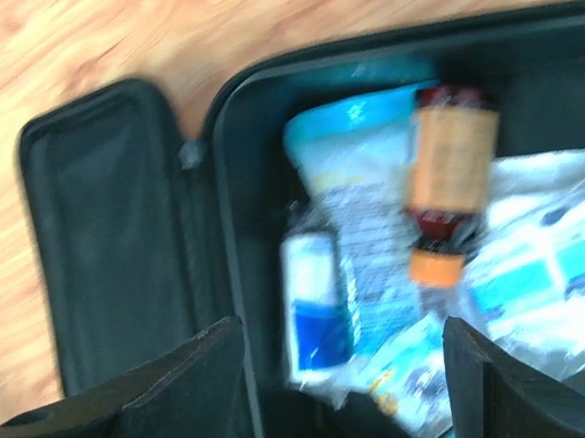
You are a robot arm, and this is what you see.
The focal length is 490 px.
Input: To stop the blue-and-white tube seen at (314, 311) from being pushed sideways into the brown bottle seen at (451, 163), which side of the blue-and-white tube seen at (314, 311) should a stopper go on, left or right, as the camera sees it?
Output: right
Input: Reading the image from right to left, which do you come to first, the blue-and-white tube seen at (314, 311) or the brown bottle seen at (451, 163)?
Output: the brown bottle
